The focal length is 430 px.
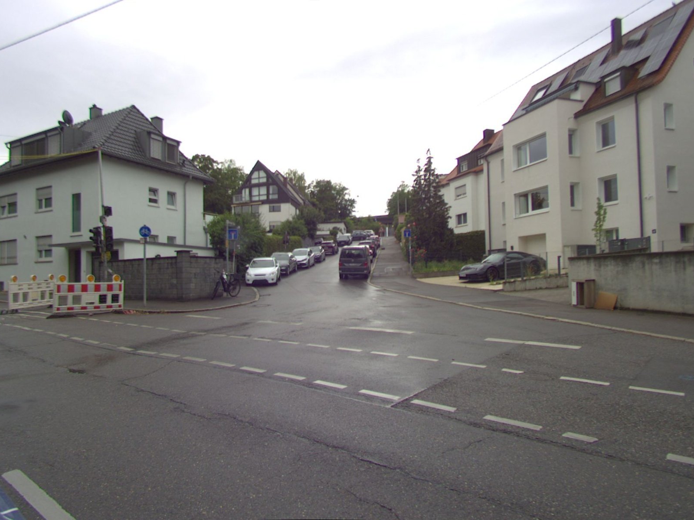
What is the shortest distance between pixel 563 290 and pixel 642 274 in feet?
19.2

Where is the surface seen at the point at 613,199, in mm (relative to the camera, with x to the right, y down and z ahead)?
(16585, -3643, 28249)

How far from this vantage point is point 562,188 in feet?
82.3

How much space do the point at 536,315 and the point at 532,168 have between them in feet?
59.8

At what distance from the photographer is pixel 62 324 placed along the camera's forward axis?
12047 millimetres

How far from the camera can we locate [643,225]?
2226 centimetres

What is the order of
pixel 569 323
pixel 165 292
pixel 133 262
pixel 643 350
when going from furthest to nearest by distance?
pixel 133 262 → pixel 165 292 → pixel 569 323 → pixel 643 350

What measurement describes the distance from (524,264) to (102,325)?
662 inches

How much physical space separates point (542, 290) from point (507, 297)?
2.55 meters

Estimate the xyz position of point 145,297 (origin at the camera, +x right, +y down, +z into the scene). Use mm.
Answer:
(-8471, 1540, 17608)

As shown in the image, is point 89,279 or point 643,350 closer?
point 643,350

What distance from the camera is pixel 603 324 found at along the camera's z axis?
954 centimetres

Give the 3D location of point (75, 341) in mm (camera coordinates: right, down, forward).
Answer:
(-5976, 1735, 9113)

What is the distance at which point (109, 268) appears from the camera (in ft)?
61.6

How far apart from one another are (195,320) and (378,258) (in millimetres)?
32503

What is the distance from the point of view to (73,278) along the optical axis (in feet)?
78.4

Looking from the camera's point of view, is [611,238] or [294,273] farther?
[294,273]

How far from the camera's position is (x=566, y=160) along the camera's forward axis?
997 inches

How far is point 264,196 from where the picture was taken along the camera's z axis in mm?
68228

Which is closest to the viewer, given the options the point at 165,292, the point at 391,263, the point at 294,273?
the point at 165,292

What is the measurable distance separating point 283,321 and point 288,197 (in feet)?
188

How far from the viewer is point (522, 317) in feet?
36.8

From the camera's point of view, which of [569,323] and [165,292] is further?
[165,292]
